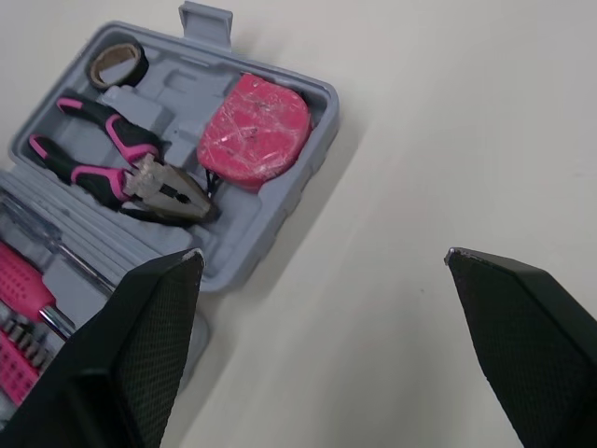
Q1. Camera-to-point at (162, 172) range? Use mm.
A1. approx. 201 mm

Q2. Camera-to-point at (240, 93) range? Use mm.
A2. approx. 198 mm

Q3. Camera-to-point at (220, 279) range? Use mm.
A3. approx. 171 mm

